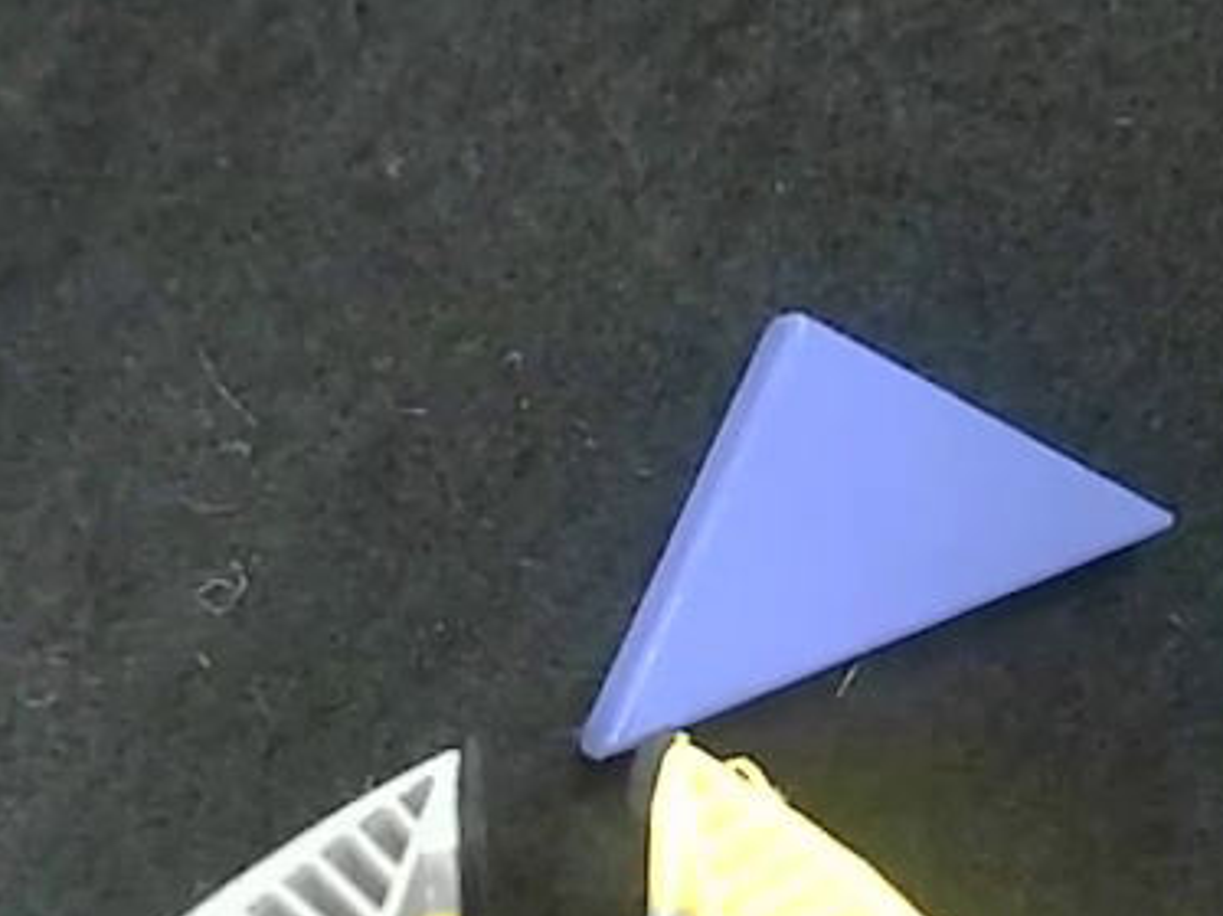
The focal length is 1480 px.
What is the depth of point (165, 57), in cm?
14.3
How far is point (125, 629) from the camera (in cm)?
14.2
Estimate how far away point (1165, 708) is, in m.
0.164
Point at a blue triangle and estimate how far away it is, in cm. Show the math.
Pixel: (864, 508)
Edge pixels: (759, 347), (882, 647)
Size in the image = √((882 - 759)² + (647 - 347)²) = 324 px
Actual size ≈ 3.3 cm
Distance from the camera = focal length × actual size / size in the image = 1480 × 3.3 / 324 = 15.1 cm
